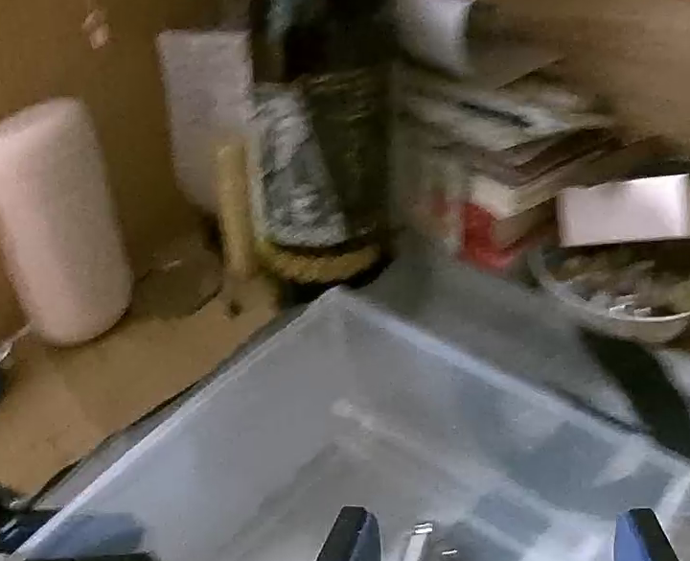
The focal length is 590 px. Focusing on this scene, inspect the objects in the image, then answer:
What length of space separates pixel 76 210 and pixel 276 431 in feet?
0.665

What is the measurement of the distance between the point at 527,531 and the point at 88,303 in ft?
1.000

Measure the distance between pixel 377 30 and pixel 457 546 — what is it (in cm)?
23.9

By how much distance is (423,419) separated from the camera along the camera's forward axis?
249 mm

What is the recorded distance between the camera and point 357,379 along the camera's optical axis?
266mm

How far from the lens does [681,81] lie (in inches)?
11.91

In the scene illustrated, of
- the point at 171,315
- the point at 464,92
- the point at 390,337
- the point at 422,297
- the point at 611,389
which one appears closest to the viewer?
the point at 390,337

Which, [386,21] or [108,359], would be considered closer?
[386,21]

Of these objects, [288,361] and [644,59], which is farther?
[644,59]

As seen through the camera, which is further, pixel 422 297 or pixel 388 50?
pixel 422 297

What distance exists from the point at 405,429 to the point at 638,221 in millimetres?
163

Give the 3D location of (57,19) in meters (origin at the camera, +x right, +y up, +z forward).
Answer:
(-0.203, 0.180, 0.341)

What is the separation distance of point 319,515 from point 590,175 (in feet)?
0.705

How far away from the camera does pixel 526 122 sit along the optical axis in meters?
0.288

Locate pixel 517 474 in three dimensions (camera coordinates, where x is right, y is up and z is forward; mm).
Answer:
(68, -78, 223)

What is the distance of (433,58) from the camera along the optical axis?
0.998 ft

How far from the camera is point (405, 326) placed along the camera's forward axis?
0.229 m

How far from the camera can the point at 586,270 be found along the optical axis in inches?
12.12

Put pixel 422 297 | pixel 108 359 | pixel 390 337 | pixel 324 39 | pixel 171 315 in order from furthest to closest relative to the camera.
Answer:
pixel 171 315 > pixel 108 359 > pixel 422 297 > pixel 324 39 > pixel 390 337

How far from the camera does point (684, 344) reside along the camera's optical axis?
355 millimetres

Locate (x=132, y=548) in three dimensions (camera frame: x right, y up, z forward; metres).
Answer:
(-0.085, -0.095, 0.199)

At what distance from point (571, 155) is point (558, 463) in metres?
0.188

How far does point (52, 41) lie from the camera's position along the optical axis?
34.6 centimetres
